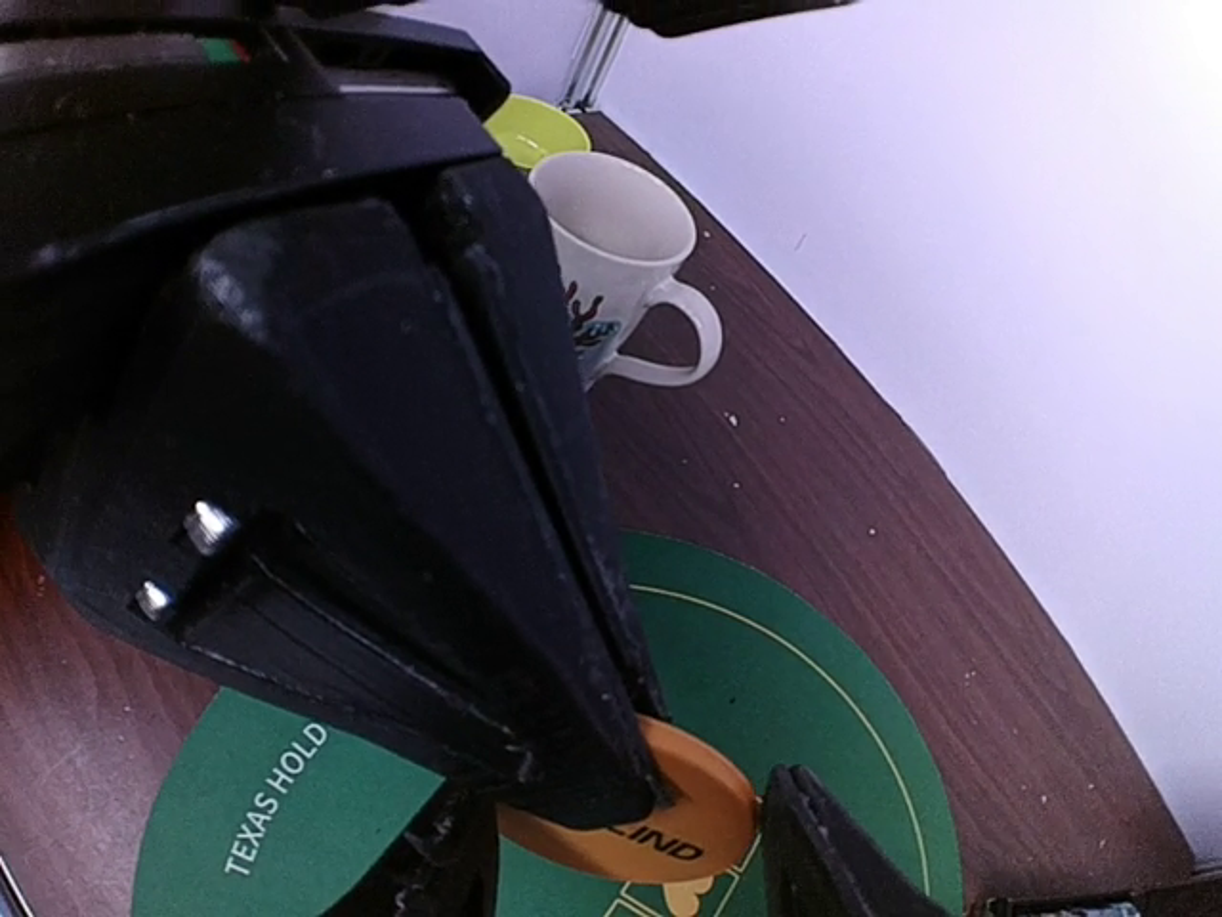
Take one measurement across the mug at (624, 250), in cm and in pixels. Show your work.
Real size ≈ 13.6 cm
Opposite edges: (599, 153), (660, 384)
Apparent size = √((660 − 599)² + (384 − 153)²) = 239 px
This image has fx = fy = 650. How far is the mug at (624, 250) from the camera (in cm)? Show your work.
Depth = focal length × real size / apparent size = 650 × 13.6 / 239 = 37.0 cm
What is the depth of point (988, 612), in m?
0.476
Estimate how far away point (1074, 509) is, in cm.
47.1
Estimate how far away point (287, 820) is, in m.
0.235
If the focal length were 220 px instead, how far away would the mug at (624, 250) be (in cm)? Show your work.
Depth = focal length × real size / apparent size = 220 × 13.6 / 239 = 12.5 cm
